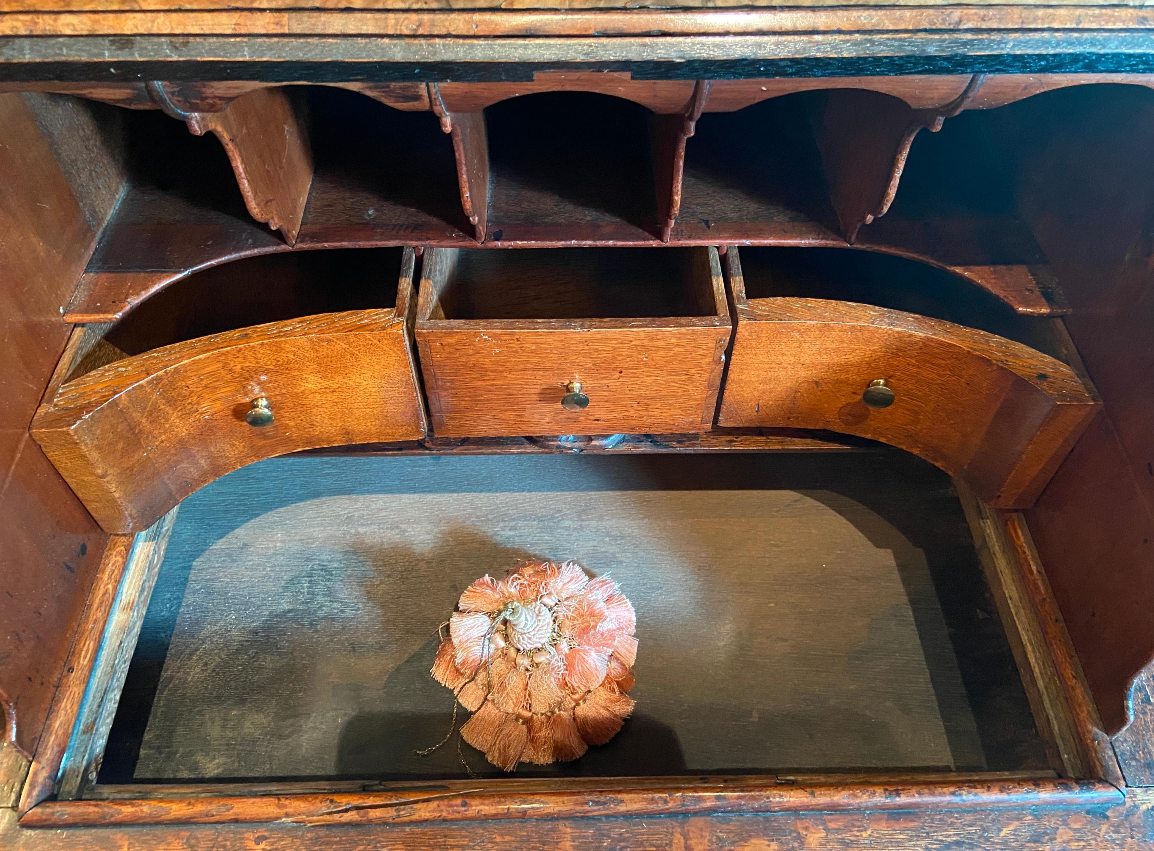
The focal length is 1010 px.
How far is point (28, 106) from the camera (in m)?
0.528
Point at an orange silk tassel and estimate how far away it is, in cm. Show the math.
Position in the image: (540, 663)
Endpoints: (496, 765), (579, 566)
Apparent size = sqrt((579 - 496)^2 + (765 - 566)^2) = 216 px
Physical size ≈ 13.4 cm
Depth = focal length * physical size / apparent size = 1010 * 13.4 / 216 = 62.7 cm
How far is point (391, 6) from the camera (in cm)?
43.9
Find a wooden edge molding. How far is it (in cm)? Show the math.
Position in the image: (577, 802)
Endpoints: (28, 818), (1118, 793)
Apparent size = sqrt((1118 - 28)^2 + (818 - 793)^2) = 1090 px
Physical size ≈ 56.5 cm
Depth = focal length * physical size / apparent size = 1010 * 56.5 / 1090 = 52.4 cm
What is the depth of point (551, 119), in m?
0.638
